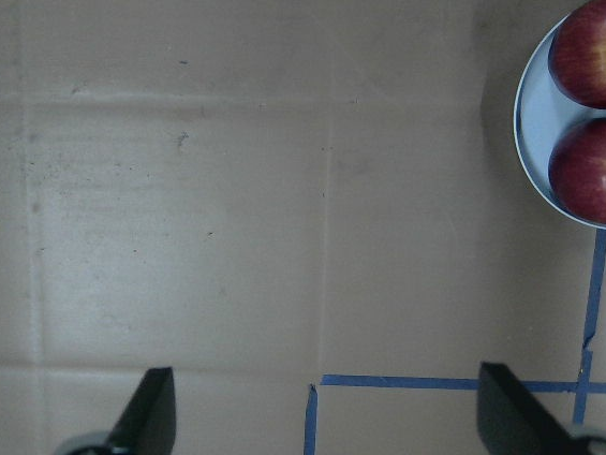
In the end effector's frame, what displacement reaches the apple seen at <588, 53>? 18.8 centimeters right; 13.8 centimeters up; 18.0 centimeters forward
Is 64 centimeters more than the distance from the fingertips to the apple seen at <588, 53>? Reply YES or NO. YES
